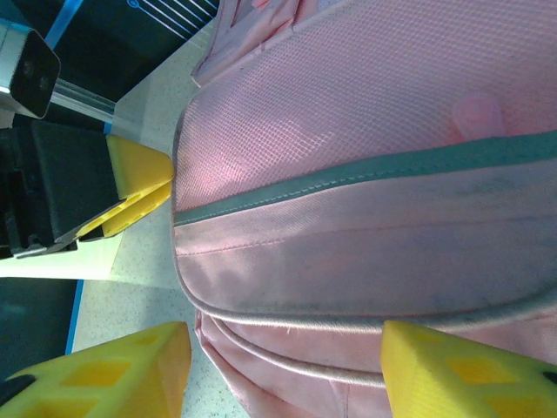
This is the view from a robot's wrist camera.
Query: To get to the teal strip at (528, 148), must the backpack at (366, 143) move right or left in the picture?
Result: right
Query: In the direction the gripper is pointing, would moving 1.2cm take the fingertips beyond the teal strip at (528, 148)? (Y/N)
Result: N
